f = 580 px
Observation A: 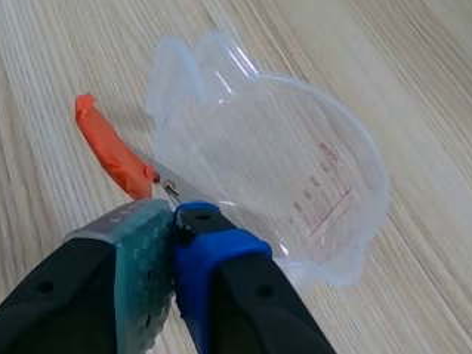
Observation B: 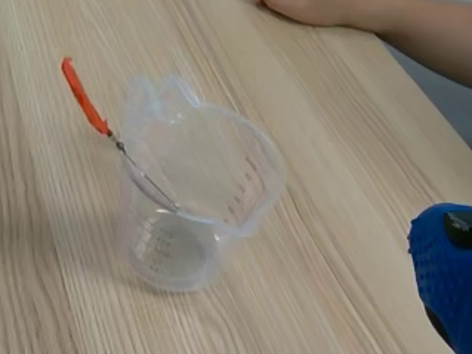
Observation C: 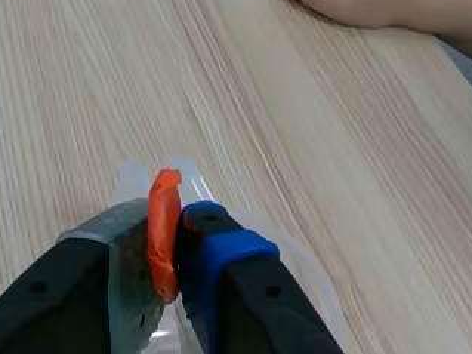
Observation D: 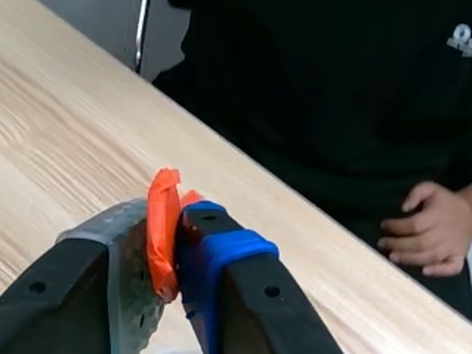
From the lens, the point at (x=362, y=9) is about 54.0 centimetres away.
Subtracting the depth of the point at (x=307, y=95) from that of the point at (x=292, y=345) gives -53.9 centimetres.
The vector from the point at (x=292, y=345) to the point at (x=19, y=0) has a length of 59.0 centimetres.
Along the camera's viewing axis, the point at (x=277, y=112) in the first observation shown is 25.7 centimetres out.
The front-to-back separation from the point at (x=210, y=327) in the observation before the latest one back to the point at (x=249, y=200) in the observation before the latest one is 25.2 centimetres.
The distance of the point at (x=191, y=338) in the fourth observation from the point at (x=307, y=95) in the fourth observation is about 29.9 centimetres.
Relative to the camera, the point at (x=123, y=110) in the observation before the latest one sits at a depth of 37.4 centimetres.
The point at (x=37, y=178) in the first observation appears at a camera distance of 29.5 centimetres.
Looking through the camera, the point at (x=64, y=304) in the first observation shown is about 8.5 centimetres away.
